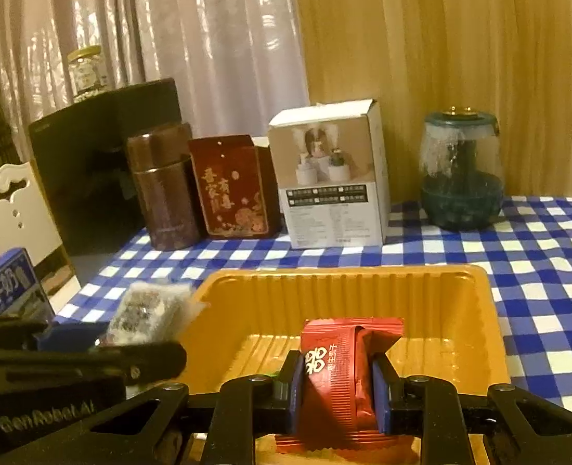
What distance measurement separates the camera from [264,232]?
603 millimetres

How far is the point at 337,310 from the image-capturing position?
36.3 centimetres

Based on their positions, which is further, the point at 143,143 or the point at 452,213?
the point at 143,143

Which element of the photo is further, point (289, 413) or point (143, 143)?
point (143, 143)

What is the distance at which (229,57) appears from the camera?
4.703 feet

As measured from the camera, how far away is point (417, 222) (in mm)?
569

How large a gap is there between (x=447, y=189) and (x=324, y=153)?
17.2 cm

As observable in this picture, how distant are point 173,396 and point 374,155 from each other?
444mm

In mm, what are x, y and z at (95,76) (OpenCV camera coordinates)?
(-489, -397, 846)

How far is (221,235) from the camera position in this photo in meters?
0.625

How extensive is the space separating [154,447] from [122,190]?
861 millimetres

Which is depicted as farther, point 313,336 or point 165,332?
point 165,332

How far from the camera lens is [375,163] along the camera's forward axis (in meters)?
0.481

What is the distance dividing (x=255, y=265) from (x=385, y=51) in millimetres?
378

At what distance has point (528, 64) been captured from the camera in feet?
1.613

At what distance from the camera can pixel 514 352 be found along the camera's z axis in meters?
0.293

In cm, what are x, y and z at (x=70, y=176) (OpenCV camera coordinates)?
(-53.8, -14.7, 85.5)

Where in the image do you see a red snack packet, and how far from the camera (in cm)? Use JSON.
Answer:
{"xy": [338, 377], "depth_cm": 12.3}
